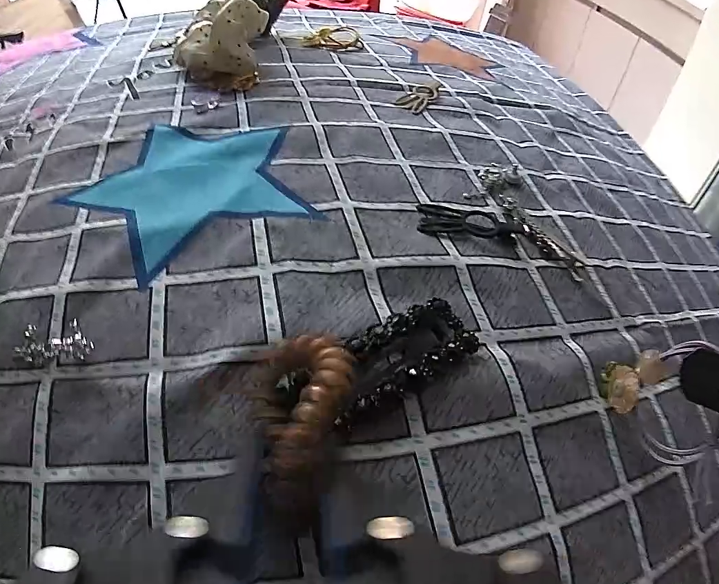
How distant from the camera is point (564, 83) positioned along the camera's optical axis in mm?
456

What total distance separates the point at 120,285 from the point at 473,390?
5.62 inches

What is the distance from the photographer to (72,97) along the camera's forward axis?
253 millimetres

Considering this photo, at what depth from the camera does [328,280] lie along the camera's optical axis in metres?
0.172

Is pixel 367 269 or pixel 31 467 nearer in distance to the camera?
pixel 31 467

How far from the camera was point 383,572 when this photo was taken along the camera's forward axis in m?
0.068

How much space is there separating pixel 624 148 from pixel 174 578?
1.583 ft

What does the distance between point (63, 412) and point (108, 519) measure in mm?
42

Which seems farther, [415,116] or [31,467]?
[415,116]

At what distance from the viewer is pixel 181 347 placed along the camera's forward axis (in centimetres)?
14.0

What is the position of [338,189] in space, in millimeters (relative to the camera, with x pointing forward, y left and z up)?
(211, 10, 52)

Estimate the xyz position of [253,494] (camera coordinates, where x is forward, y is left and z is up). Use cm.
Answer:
(8.4, 2.2, -4.5)

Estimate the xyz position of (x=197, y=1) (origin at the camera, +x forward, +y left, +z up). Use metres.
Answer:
(1.591, 0.694, 1.425)

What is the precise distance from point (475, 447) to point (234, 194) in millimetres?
154

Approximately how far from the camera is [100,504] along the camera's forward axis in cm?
10.0

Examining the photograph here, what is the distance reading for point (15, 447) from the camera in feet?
0.333

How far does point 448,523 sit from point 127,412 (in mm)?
111

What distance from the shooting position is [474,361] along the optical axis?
0.159 meters

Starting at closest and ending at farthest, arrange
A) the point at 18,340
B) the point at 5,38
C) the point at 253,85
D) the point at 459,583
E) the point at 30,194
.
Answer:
the point at 459,583
the point at 18,340
the point at 30,194
the point at 253,85
the point at 5,38

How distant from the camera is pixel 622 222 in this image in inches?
10.20

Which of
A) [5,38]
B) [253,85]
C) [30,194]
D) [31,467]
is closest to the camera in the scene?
[31,467]

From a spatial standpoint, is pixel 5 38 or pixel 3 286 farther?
pixel 5 38

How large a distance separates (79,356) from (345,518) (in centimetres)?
11.3
